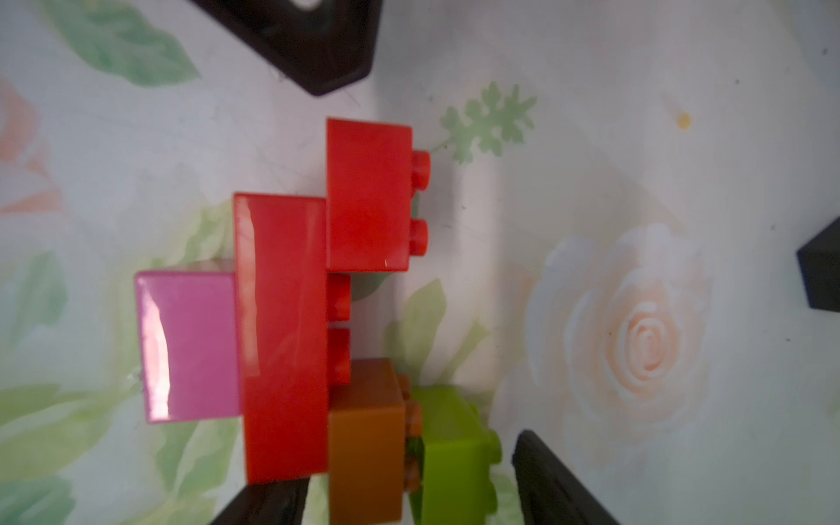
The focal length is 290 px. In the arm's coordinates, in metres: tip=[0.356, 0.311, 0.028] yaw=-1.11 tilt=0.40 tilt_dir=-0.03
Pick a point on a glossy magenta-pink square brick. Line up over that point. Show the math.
Glossy magenta-pink square brick: at (199, 356)
Where the gripper would land: (414, 442)
Offset right in the picture ≈ -0.053 m
Offset up in the picture ≈ 0.035 m
Picture right, in the arm's axes = (cos(yaw), sin(yaw)) = (cos(-1.11), sin(-1.11)) = (0.445, -0.896)
Picture up, in the arm's axes = (-sin(yaw), cos(yaw)) = (0.896, 0.445)
Move = offset right · picture right + offset up · picture up = -0.053 · (0.445, -0.896) + 0.035 · (0.896, 0.445) = (0.008, 0.063) m
Goal = tip + move = (0.356, 0.311) + (0.008, 0.063) = (0.364, 0.374) m
Distance to move = √(0.008² + 0.063²) = 0.064 m
Lined up already (within 0.02 m)? 0.064 ≥ 0.02, so no
